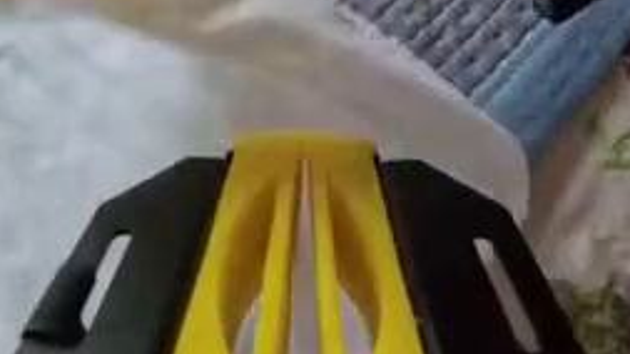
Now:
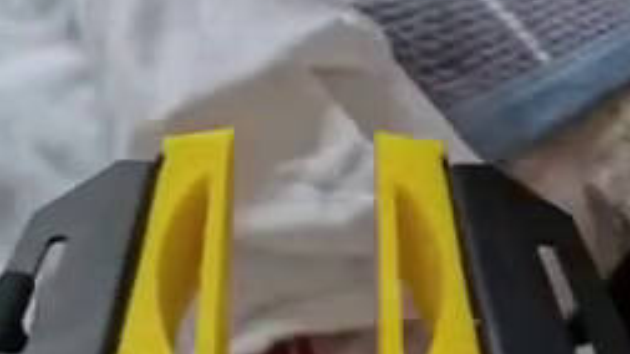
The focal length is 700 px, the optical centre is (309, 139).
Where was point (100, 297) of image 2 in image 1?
moved
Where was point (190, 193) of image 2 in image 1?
moved
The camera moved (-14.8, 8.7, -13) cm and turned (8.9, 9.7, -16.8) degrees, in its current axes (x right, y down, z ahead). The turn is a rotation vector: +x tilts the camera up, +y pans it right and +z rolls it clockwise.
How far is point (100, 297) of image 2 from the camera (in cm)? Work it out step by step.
In image 1: it moved, so can't triangulate
Depth ~ 8.7 cm
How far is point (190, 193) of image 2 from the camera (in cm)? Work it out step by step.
In image 1: it moved, so can't triangulate
Depth ~ 10.5 cm
